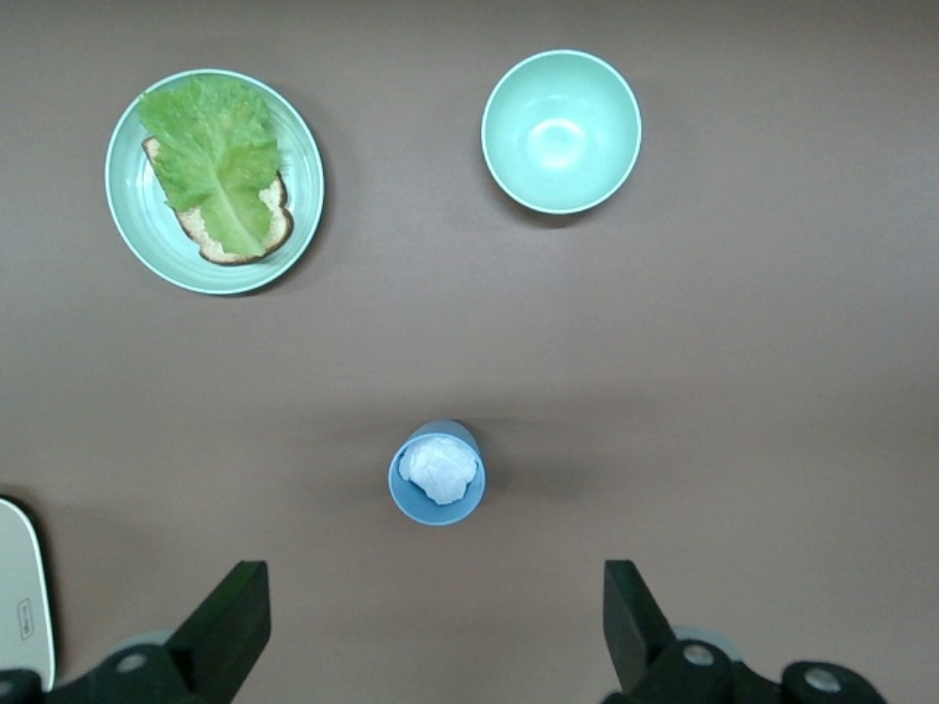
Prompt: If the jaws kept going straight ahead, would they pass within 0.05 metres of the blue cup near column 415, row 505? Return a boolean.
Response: False

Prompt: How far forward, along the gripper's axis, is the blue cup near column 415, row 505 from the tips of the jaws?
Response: Estimated 322 millimetres.

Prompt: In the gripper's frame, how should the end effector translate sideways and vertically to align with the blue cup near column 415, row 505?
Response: It's 41 millimetres left and 94 millimetres down in the gripper's frame.

